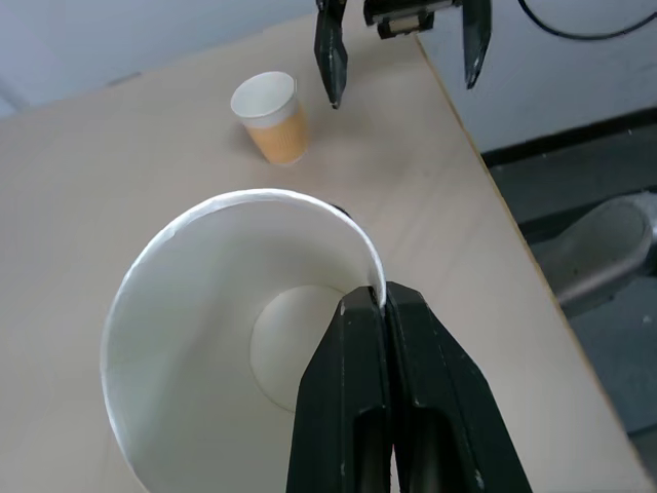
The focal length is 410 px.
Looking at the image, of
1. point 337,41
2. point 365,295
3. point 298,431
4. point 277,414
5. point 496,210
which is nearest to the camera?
point 298,431

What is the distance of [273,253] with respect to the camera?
12.7 cm

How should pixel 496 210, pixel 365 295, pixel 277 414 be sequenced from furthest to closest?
pixel 496 210 → pixel 277 414 → pixel 365 295

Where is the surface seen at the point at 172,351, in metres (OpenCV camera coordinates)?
(-0.043, 0.028, 0.110)

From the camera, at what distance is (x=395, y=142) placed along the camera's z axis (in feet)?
1.375

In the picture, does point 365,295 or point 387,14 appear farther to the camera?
point 387,14

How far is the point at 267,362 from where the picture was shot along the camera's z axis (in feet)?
0.484

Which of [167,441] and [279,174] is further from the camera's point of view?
[279,174]

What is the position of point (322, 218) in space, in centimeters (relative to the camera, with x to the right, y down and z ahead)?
(-0.1, -0.7, 8.8)

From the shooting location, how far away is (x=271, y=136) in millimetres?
400

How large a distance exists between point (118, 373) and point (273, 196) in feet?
0.177

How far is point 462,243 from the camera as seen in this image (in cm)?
35.7

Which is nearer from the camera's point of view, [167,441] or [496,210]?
[167,441]

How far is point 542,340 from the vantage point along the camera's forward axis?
0.308 m

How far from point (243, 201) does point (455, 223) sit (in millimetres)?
307

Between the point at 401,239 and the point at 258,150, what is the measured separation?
19.7cm

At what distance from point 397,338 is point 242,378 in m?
0.085

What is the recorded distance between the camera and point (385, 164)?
410 mm

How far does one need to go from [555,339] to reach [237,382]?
26.5 centimetres

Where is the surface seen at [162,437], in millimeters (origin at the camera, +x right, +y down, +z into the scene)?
(-39, 44, 94)

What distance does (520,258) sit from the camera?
342 mm

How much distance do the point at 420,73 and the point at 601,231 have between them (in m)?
0.261

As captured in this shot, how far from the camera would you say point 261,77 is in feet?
1.365
